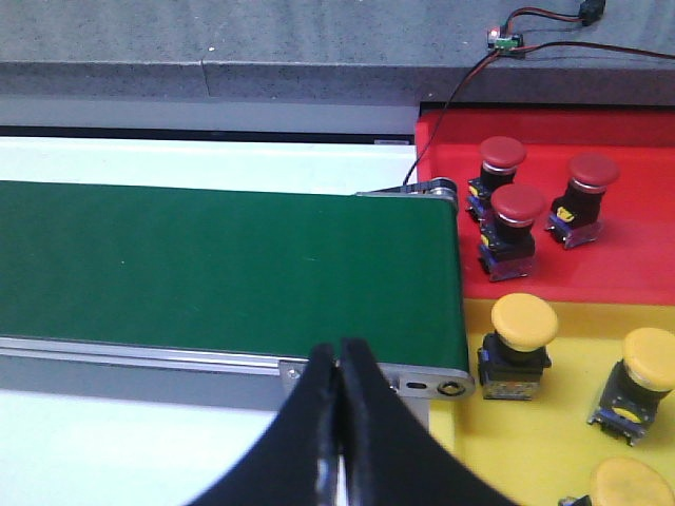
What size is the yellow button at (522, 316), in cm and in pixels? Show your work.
Physical size ≈ 3.6 cm
Endpoints: (505, 296), (545, 344)
Apparent size = √((545 - 505)² + (344 - 296)²) = 62 px
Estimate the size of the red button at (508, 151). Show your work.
Physical size ≈ 3.5 cm
Endpoints: (480, 151), (525, 151)
Apparent size = 525 - 480 = 45 px
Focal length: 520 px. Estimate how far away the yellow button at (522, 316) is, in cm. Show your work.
Distance from the camera = focal length · physical size / apparent size = 520 · 3.6 / 62 = 30.2 cm
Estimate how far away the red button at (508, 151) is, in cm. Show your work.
Distance from the camera = focal length · physical size / apparent size = 520 · 3.5 / 45 = 40.4 cm
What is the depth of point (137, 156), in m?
0.57
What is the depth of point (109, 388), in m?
0.37
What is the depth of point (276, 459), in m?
0.07
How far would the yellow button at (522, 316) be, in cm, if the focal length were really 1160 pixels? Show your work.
Distance from the camera = focal length · physical size / apparent size = 1160 · 3.6 / 62 = 67.4 cm
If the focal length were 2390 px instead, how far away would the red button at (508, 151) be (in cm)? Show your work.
Distance from the camera = focal length · physical size / apparent size = 2390 · 3.5 / 45 = 185.9 cm
